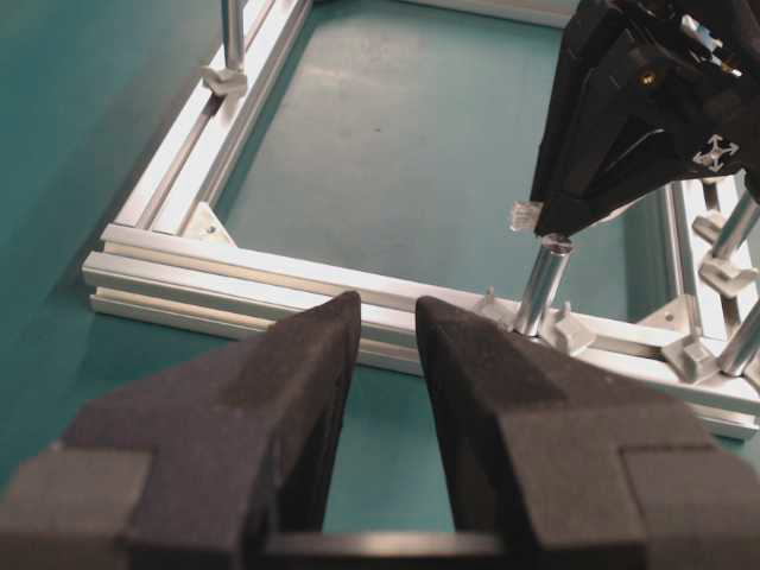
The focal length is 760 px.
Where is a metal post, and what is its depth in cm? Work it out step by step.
Pixel: (555, 249)
Edges: (529, 280), (556, 289)
Apparent size = √((556 - 529)² + (289 - 280)²) = 28 px
True size ≈ 1.1 cm
Depth = focal length · true size / apparent size = 760 · 1.1 / 28 = 29.9 cm
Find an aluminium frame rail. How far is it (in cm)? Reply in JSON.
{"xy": [162, 270], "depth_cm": 33.4}
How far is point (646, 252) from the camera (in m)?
0.41
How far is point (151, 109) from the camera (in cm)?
45.7
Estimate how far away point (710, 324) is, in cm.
33.8
